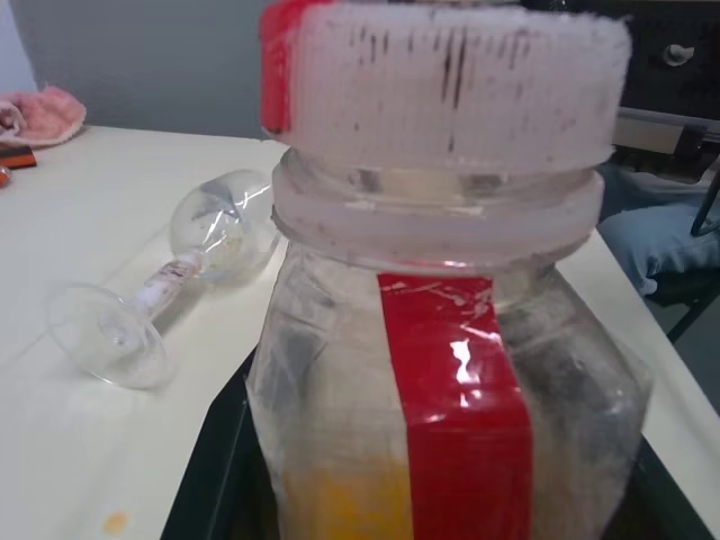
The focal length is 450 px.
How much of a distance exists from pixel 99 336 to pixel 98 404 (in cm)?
3.9

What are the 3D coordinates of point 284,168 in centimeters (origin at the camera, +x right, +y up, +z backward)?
(-1.2, 1.6, -6.8)

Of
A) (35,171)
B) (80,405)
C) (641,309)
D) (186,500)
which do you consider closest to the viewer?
(186,500)

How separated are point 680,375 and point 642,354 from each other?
2.3 cm

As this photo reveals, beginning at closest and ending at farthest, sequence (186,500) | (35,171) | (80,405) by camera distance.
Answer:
(186,500), (80,405), (35,171)

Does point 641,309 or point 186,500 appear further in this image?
point 641,309

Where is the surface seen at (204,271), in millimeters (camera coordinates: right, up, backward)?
(-116, -1, -328)

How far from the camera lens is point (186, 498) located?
0.057m

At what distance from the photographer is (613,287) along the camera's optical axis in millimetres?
370

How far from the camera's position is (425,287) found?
62 millimetres

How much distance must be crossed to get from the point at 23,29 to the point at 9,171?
1.272 feet

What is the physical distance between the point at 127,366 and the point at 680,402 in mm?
325

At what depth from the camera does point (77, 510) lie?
0.194 metres

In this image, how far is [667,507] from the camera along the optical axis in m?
0.060

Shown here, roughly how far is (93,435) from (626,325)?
0.345 m

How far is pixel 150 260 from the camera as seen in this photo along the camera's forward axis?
36.9 cm

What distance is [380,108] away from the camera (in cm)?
6.1

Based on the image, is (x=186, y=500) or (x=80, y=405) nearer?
(x=186, y=500)

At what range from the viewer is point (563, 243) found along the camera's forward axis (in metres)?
0.063

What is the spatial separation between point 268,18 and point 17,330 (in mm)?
322

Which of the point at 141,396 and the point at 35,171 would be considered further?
the point at 35,171

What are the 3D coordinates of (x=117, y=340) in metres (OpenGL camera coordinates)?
(-0.142, -0.040, -0.257)

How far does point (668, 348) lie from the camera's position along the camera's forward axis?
0.304 m
